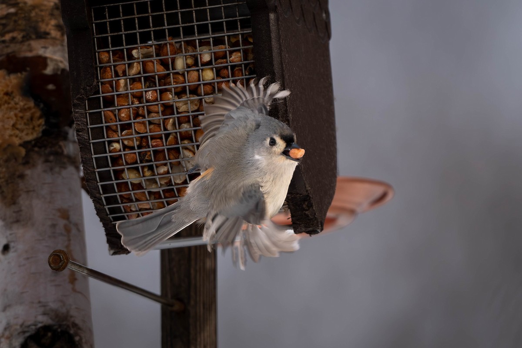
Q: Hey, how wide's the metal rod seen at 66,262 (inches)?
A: I'd say 0.2 in.
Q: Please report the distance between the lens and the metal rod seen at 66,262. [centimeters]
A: Its depth is about 68.6 cm.
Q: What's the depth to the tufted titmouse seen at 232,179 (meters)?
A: 0.692 m.
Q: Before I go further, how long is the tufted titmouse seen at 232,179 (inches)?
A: About 5.9 in, I think.
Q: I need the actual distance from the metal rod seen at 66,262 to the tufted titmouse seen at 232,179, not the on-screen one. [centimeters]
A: Around 12.5 cm.
